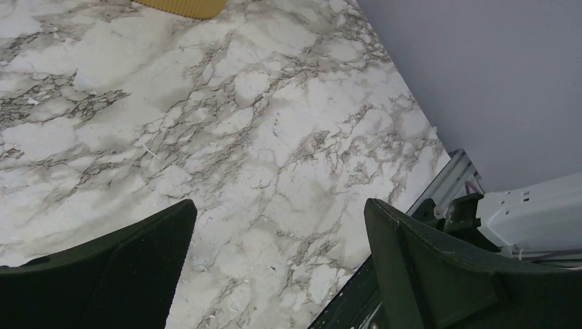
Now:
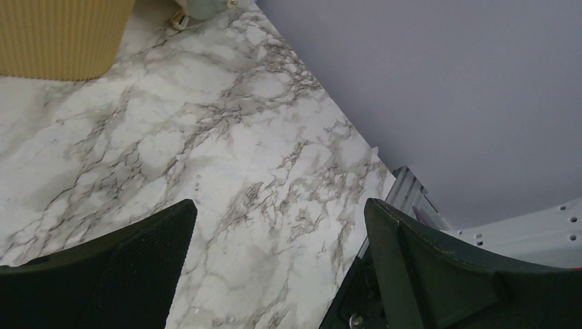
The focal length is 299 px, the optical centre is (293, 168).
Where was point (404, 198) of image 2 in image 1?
[456, 179]
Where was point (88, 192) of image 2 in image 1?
[196, 106]
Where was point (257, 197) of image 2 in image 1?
[323, 143]
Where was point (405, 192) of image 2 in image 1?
[457, 174]
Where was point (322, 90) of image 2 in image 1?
[391, 63]
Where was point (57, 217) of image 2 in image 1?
[174, 120]
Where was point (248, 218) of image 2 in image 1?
[314, 158]
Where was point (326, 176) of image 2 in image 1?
[385, 140]
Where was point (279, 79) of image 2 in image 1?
[354, 47]
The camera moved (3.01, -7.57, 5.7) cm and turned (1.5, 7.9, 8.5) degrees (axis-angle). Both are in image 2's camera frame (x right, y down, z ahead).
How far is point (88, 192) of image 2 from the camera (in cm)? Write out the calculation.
Same point in image 1: (196, 106)
Lens distortion: small
With the camera's turn undone = (196, 106) rotated by (-1.5, -7.9, -8.5) degrees = (141, 130)
Parallax in y = 130 - 192 = -62 px
Pixels from centre = 130 - 168 = -38 px
Depth = (focal length × move down - pixels from centre × move ahead) / parallax = (299 × (-7.57) - (-38) × 5.7) / (-62) = (-2263.43 - (-216.6)) / (-62) = -2046.83 / (-62) = 33.0 cm
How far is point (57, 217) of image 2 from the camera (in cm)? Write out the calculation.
Same point in image 1: (174, 120)
Lens distortion: small
With the camera's turn undone = (174, 120) rotated by (-1.5, -7.9, -8.5) degrees = (118, 147)
Parallax in y = 147 - 217 = -70 px
Pixels from centre = 147 - 168 = -21 px
Depth = (focal length × move down - pixels from centre × move ahead) / parallax = (299 × (-7.57) - (-21) × 5.7) / (-70) = (-2263.43 - (-119.7)) / (-70) = -2143.73 / (-70) = 30.6 cm
